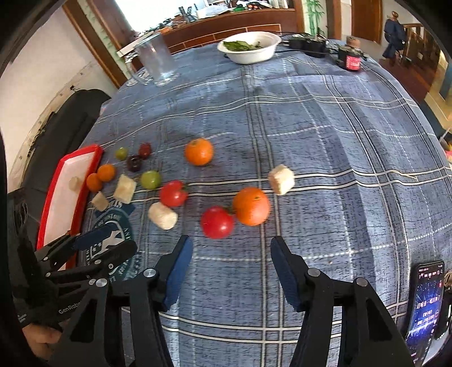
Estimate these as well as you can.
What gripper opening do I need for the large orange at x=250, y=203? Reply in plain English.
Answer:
To grasp the large orange at x=250, y=203, the gripper must open about 32 millimeters.
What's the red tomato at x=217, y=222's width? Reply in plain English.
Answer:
The breadth of the red tomato at x=217, y=222 is about 31 millimeters.
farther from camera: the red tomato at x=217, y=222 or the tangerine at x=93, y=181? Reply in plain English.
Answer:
Out of the red tomato at x=217, y=222 and the tangerine at x=93, y=181, the one further from the camera is the tangerine.
